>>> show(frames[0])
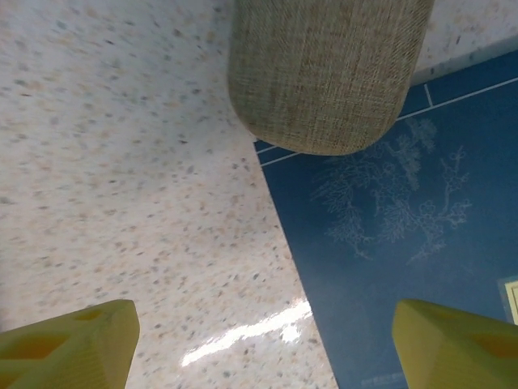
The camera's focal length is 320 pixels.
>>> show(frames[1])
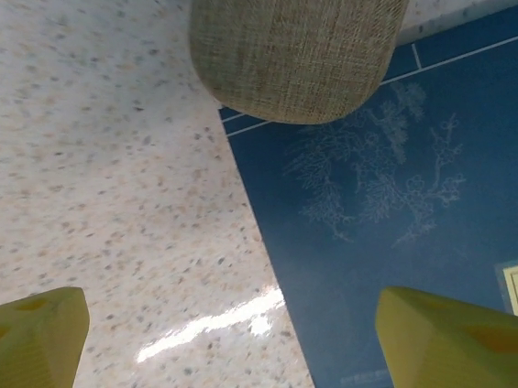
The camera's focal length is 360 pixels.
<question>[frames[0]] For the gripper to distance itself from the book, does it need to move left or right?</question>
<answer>left</answer>
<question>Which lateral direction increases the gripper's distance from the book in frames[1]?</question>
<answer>left</answer>
